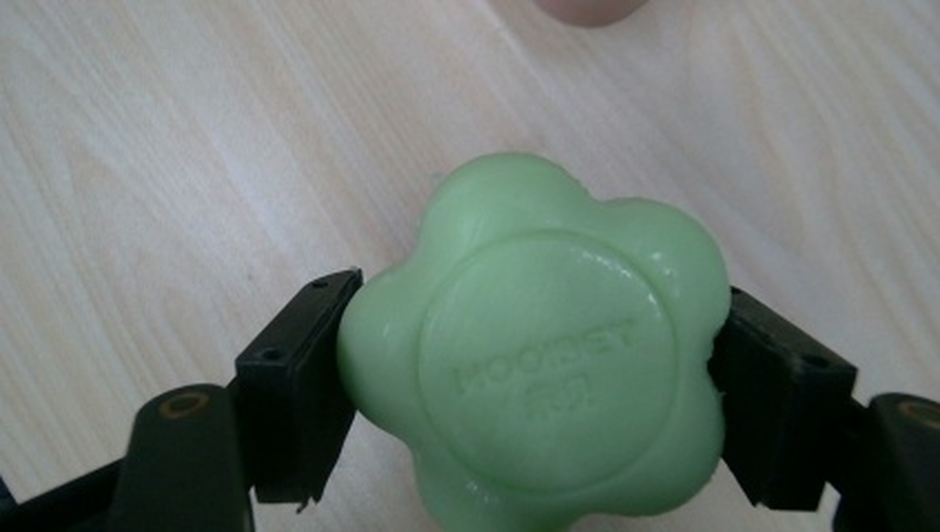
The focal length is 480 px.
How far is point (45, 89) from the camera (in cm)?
14.7
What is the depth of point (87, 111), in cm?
14.6
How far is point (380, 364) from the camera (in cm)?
7.1
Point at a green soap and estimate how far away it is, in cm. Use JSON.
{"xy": [526, 338], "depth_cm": 6.6}
